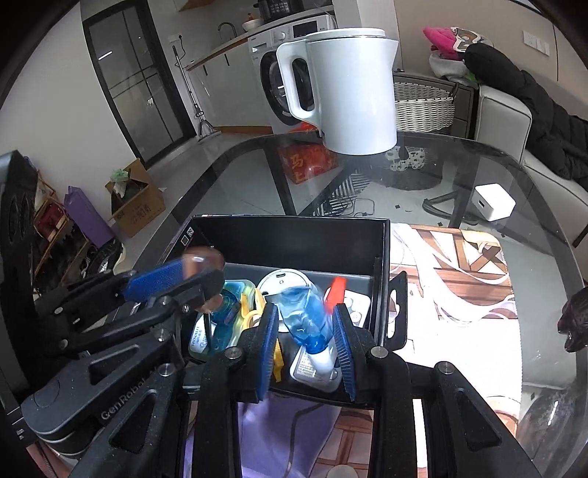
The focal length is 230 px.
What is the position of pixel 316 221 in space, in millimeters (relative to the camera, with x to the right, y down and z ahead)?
(9, -24, 163)

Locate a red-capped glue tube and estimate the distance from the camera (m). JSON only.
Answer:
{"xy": [336, 289], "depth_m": 0.174}

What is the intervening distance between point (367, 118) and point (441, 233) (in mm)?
221

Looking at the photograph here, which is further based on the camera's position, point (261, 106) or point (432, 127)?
point (261, 106)

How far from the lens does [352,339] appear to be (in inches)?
3.39

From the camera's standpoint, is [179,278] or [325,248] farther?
[325,248]

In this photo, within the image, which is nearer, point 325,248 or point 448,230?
point 325,248

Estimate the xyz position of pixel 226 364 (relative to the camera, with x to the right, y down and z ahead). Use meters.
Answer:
(-0.028, 0.040, 0.071)

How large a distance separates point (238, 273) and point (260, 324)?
0.144 m

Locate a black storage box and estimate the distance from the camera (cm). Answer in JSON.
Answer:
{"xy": [290, 235], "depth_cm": 18.2}

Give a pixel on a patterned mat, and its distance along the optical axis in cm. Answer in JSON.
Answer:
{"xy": [459, 279], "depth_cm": 18.1}

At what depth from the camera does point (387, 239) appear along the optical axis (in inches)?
5.38

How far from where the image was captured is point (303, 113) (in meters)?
0.372

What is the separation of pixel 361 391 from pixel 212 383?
49mm

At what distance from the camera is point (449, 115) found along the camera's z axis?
0.653 meters

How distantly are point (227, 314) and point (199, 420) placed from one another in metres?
0.132

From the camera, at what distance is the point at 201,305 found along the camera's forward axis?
115 mm

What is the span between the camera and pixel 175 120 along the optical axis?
5.775 ft

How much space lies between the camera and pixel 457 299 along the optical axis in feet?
0.554

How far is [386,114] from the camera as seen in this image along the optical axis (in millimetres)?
305

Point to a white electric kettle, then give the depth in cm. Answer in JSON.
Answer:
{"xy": [349, 88], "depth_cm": 26.8}

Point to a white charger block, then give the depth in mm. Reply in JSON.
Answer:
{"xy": [494, 202], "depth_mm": 204}
